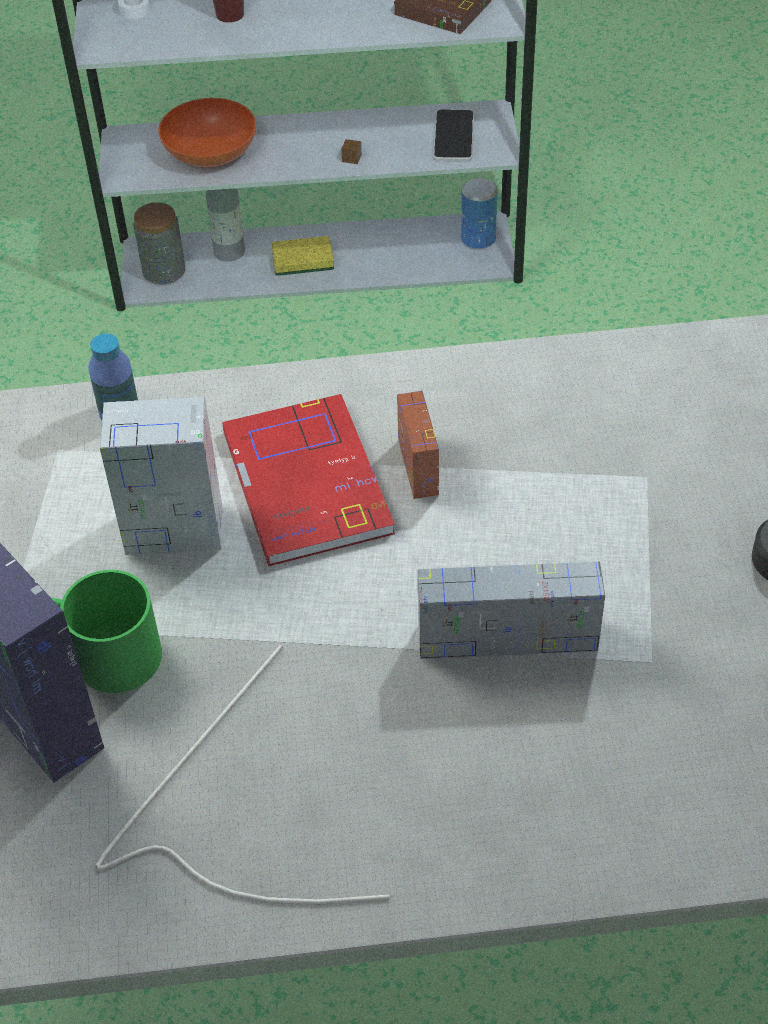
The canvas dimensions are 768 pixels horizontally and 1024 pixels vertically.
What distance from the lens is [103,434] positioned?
1.516 metres

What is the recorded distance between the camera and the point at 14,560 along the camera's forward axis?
1.352 m

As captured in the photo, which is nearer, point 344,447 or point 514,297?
point 344,447

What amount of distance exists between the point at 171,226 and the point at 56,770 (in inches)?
63.79

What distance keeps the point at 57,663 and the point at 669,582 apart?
0.613 metres

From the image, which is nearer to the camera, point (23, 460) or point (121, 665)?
point (121, 665)

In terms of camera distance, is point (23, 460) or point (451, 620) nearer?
point (451, 620)

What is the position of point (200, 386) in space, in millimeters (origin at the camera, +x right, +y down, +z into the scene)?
(-206, -141, 1784)

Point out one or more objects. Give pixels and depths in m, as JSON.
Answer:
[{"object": "box", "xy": [162, 475], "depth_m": 1.538}]

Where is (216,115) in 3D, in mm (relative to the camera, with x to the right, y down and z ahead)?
(-299, -707, 2832)

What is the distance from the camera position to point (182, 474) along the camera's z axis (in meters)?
1.539

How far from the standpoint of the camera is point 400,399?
166.2 centimetres

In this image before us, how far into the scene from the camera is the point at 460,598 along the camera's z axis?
1469 mm

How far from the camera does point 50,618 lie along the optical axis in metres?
1.312

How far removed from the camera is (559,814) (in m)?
1.421

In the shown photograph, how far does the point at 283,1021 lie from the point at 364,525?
778 mm

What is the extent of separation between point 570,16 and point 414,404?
84.35 inches

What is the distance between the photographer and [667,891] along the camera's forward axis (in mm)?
1370
